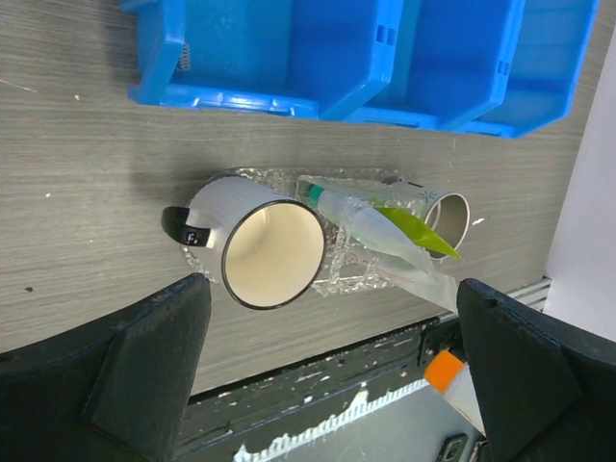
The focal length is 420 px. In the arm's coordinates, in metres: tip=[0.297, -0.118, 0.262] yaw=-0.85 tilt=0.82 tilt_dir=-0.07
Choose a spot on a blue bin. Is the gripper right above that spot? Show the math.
Blue bin: pixel (290, 58)
Spot straight below the gripper: (150, 176)
Gap right in the picture: about 0.129 m
Gap up in the picture: about 0.093 m
Picture right, in the arm's axes = (cos(yaw), sin(yaw)) = (cos(-0.85), sin(-0.85)) = (0.660, -0.751)
Picture up, in the arm's axes = (-sin(yaw), cos(yaw)) = (0.751, 0.660)
Move = gap right * picture right + gap up * picture up = 0.129 * (0.660, -0.751) + 0.093 * (0.751, 0.660) = (0.155, -0.035) m
Goal = tip + move = (0.297, -0.118) + (0.155, -0.035) = (0.452, -0.153) m
Distance to move = sqrt(0.155^2 + (-0.035)^2) = 0.159 m
Lined up (within 0.02 m)? 0.159 >= 0.02, so no
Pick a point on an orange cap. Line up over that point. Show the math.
Orange cap: pixel (443, 370)
Spot straight below the gripper: (150, 176)
Gap right in the picture: about 0.134 m
Gap up in the picture: about -0.127 m
Picture right, in the arm's axes = (cos(yaw), sin(yaw)) = (cos(-0.85), sin(-0.85)) = (0.660, -0.751)
Picture up, in the arm's axes = (-sin(yaw), cos(yaw)) = (0.751, 0.660)
Move = gap right * picture right + gap up * picture up = 0.134 * (0.660, -0.751) + (-0.127) * (0.751, 0.660) = (-0.007, -0.184) m
Goal = tip + move = (0.297, -0.118) + (-0.007, -0.184) = (0.290, -0.302) m
Distance to move = sqrt((-0.007)^2 + (-0.184)^2) = 0.184 m
Lined up already (within 0.02 m)? 0.184 >= 0.02, so no
